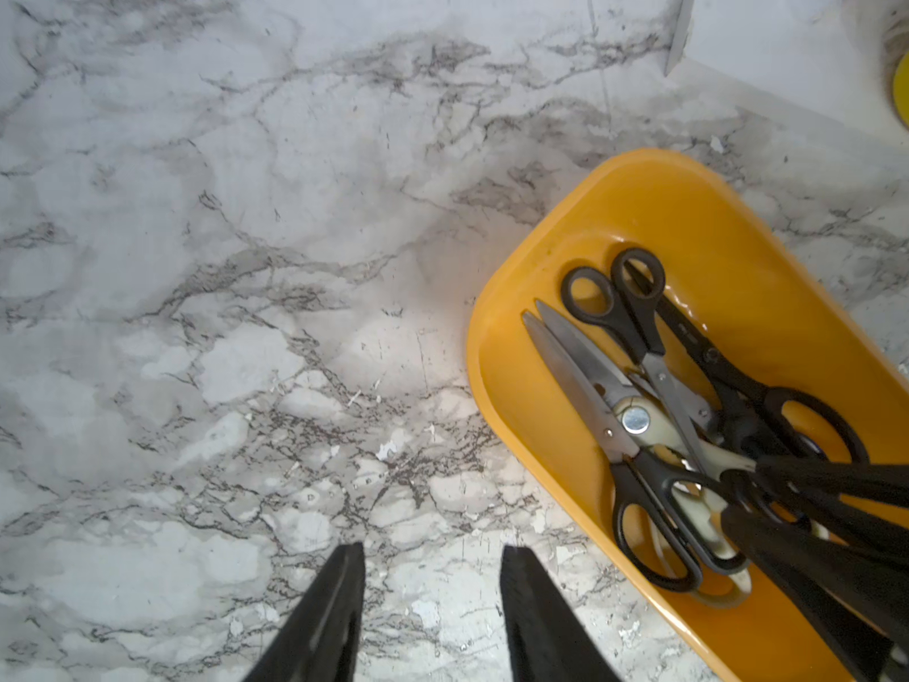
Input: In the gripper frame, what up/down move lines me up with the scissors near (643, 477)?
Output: Down: 7.2 centimetres.
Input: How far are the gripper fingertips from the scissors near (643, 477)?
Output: 17.3 centimetres.
